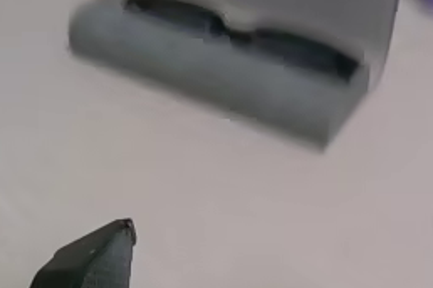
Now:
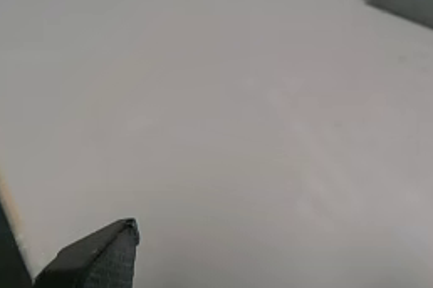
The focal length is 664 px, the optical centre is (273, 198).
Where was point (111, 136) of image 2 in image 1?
out of view
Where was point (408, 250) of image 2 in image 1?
hidden
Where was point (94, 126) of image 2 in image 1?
out of view
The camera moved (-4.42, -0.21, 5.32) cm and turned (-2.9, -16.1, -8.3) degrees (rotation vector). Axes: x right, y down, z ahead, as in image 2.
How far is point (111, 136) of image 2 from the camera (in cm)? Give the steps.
Same point in image 1: out of view, so can't triangulate
Depth by eye: about 26.4 cm
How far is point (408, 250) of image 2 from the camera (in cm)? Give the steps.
Same point in image 1: hidden, so can't triangulate
Depth by eye: about 22.1 cm
